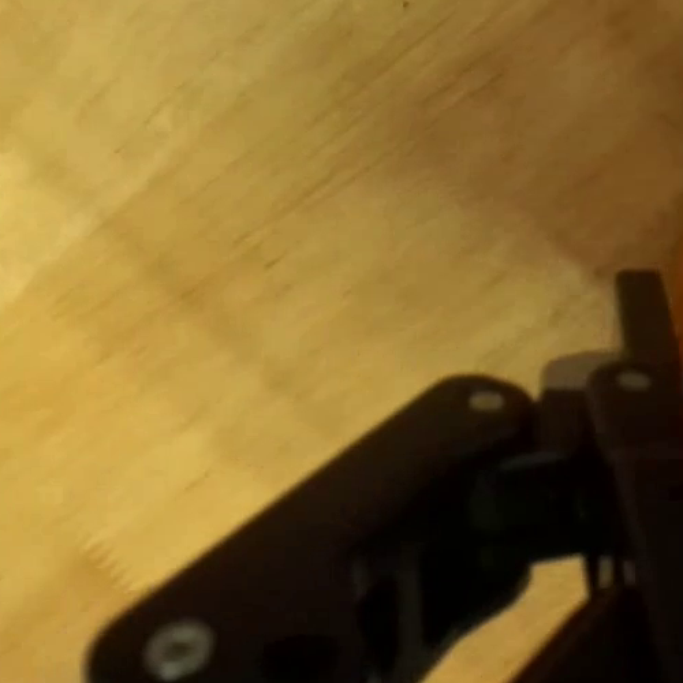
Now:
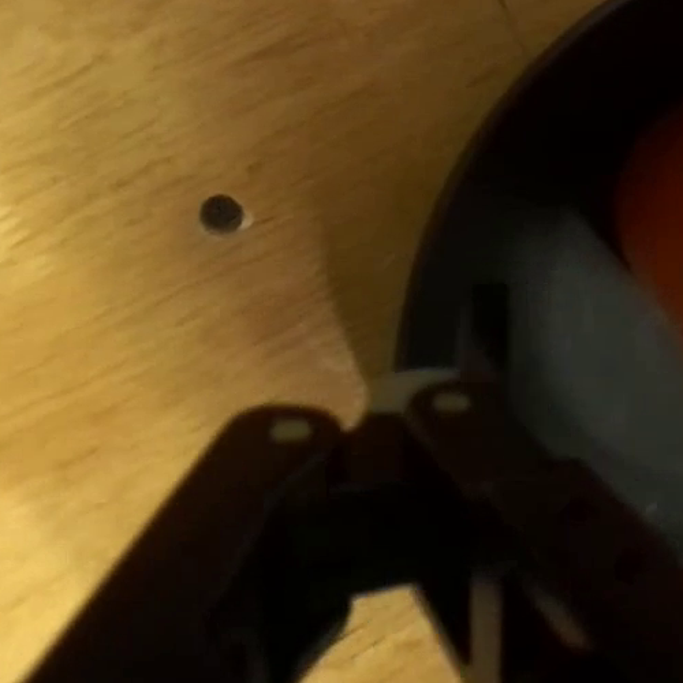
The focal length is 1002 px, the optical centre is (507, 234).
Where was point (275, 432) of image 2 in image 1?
on the gripper
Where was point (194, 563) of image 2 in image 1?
on the gripper
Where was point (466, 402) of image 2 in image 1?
on the gripper
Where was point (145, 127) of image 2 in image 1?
out of view
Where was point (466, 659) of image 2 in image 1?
on the gripper
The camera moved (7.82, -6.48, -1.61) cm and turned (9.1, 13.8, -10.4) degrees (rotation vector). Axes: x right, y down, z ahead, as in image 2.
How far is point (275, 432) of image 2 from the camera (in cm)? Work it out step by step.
Same point in image 1: it moves with the camera, so can't triangulate
Depth: about 11.3 cm
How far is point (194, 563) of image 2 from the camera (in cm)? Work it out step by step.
Same point in image 1: it moves with the camera, so can't triangulate
Depth: about 9.3 cm
